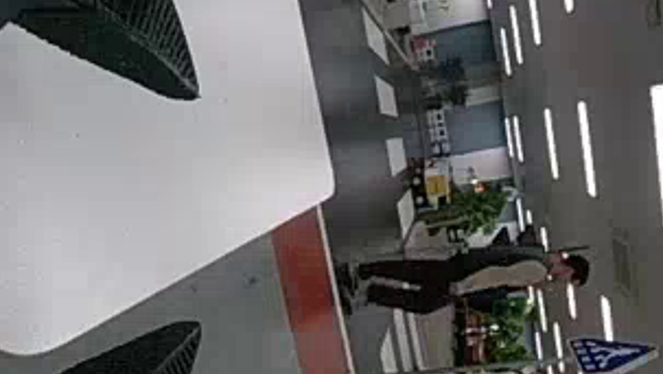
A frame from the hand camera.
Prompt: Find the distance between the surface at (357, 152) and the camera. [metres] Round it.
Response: 4.87 metres

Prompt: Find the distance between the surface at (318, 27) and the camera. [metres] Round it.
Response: 4.22 metres

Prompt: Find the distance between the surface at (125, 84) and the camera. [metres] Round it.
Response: 0.35 metres

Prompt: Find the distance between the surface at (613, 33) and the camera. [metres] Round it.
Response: 4.49 metres

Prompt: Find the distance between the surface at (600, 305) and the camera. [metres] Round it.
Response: 6.33 metres

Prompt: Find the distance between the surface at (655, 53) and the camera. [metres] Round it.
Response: 3.62 metres

